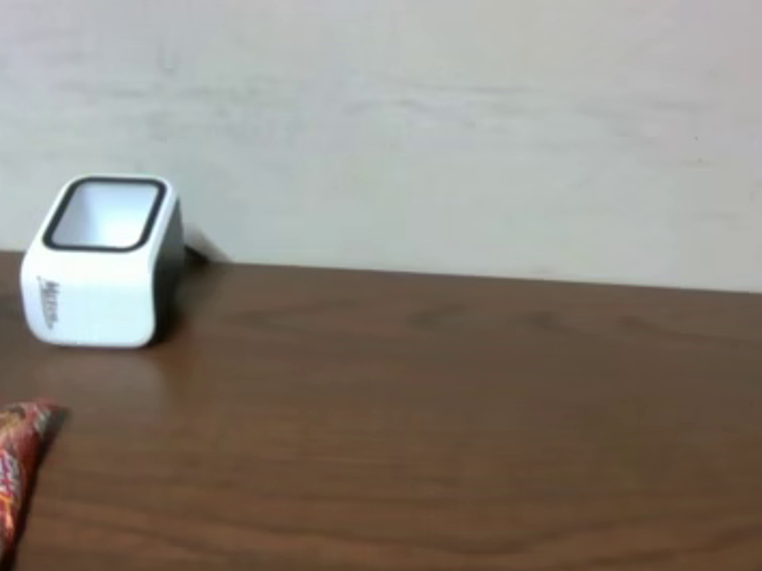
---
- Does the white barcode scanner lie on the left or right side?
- Left
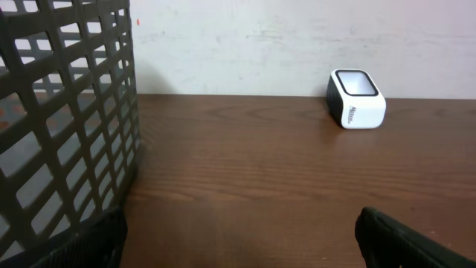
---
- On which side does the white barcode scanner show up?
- Right
